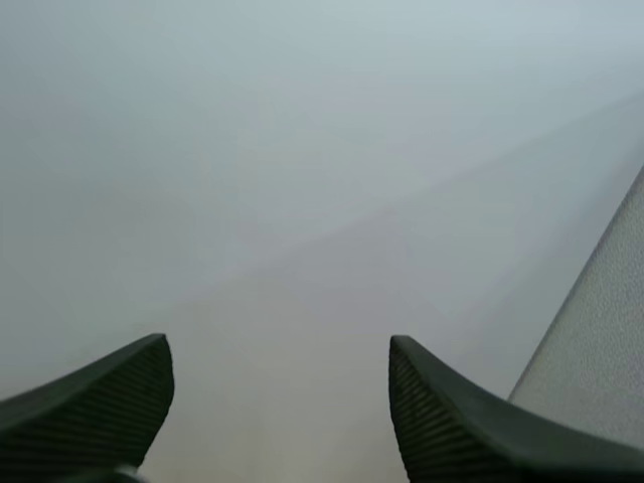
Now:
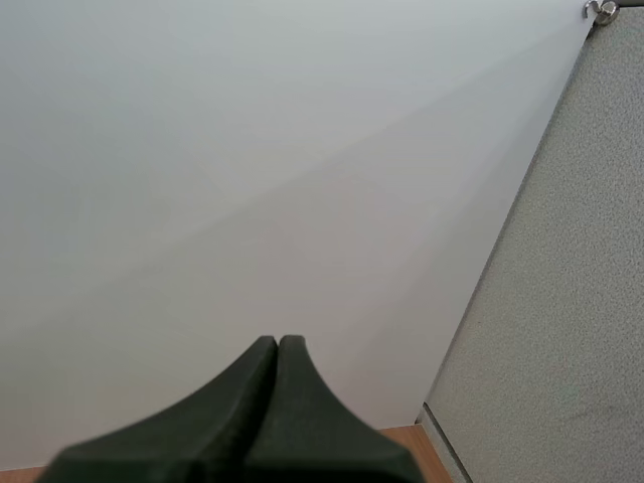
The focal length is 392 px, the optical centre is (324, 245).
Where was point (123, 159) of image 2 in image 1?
[183, 191]
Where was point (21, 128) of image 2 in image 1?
[89, 154]
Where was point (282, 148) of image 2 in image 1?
[347, 189]
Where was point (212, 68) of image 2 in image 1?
[286, 104]
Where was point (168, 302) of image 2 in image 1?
[210, 340]
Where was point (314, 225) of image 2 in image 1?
[371, 272]
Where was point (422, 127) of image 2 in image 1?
[497, 176]
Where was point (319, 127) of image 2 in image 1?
[388, 170]
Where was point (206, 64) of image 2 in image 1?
[280, 100]
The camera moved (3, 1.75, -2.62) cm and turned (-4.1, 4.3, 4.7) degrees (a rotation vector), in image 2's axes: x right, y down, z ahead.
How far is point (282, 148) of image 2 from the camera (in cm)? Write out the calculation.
Same point in image 1: (347, 189)
Lens distortion: small
Without the rotation = (347, 189) rotated by (4.1, -4.3, -4.7) degrees = (312, 160)
Shift in x = 312 − 282 = 30 px
Pixels from centre = 312 − 324 = -12 px
Depth = (focal length × move right − pixels from centre × move ahead) / shift = (392 × 3 − (-12) × (-2.62)) / 30 = (1176 − 31.44) / 30 = 1144.56 / 30 = 38.2 cm
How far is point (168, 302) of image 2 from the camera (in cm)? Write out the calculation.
Same point in image 1: (210, 340)
Lens distortion: small
Without the rotation = (210, 340) rotated by (4.1, -4.3, -4.7) degrees = (187, 323)
Shift in y = 323 − 302 = 21 px
Pixels from centre = 323 − 245 = 78 px
Depth = (focal length × move down − pixels from centre × move ahead) / shift = (392 × 1.75 − 78 × (-2.62)) / 21 = (686 − (-204.36)) / 21 = 890.36 / 21 = 42.4 cm
